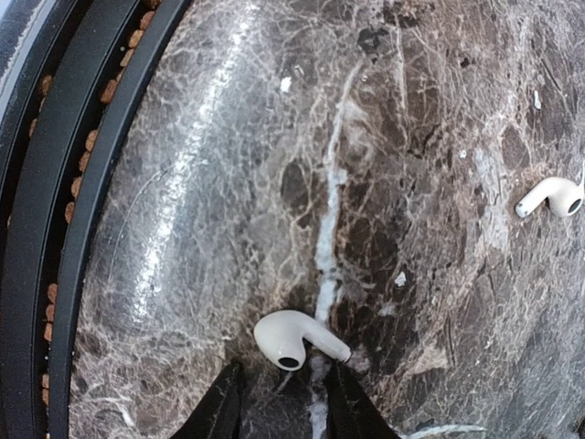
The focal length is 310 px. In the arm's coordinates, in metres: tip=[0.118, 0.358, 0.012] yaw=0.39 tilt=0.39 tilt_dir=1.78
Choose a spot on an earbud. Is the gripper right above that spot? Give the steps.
Earbud: at (281, 331)
Where the gripper would land: (284, 375)
Gap right in the picture ≈ -0.002 m
Gap up in the picture ≈ 0.022 m
Picture right, in the arm's axes = (cos(yaw), sin(yaw)) = (cos(0.39), sin(0.39)) = (0.925, 0.380)
Picture up, in the arm's axes = (-sin(yaw), cos(yaw)) = (-0.380, 0.925)
Move = gap right × picture right + gap up × picture up = -0.002 × (0.925, 0.380) + 0.022 × (-0.380, 0.925) = (-0.010, 0.020) m
Goal = tip + move = (0.118, 0.358) + (-0.010, 0.020) = (0.108, 0.378) m
Distance to move = √((-0.010)² + 0.020²) = 0.022 m
Lined up (within 0.02 m)? 0.022 ≥ 0.02, so no
